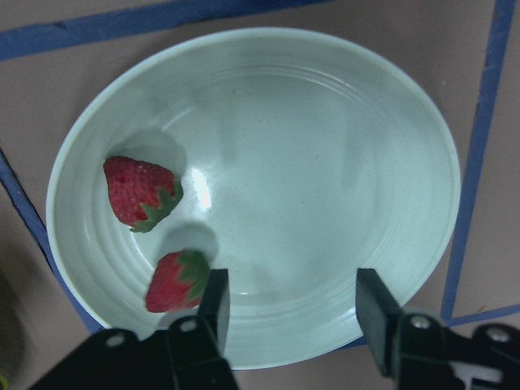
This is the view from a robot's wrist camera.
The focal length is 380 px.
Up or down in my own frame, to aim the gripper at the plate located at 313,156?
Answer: up
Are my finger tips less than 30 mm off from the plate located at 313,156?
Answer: no
